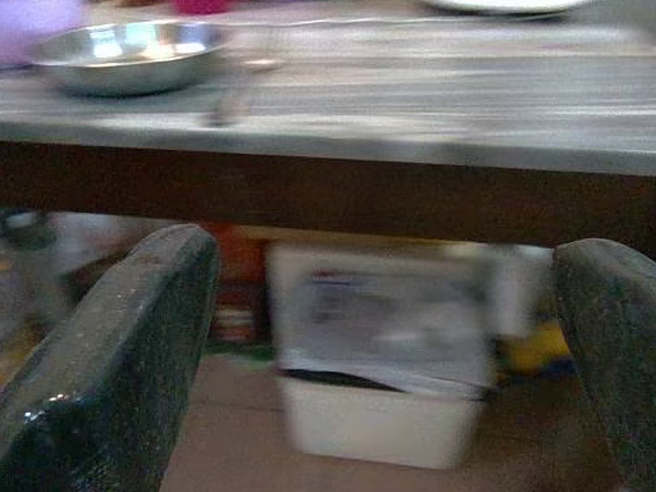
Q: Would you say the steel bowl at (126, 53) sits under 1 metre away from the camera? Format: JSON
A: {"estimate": true}
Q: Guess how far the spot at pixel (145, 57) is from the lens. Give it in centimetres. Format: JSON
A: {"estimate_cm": 45.2}
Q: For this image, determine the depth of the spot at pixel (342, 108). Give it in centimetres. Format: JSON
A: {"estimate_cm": 36.4}
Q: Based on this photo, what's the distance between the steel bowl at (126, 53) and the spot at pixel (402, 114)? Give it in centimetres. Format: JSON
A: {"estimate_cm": 26.0}
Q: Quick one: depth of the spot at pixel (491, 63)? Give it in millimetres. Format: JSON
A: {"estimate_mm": 461}
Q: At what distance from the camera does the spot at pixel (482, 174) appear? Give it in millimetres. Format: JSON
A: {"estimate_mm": 331}
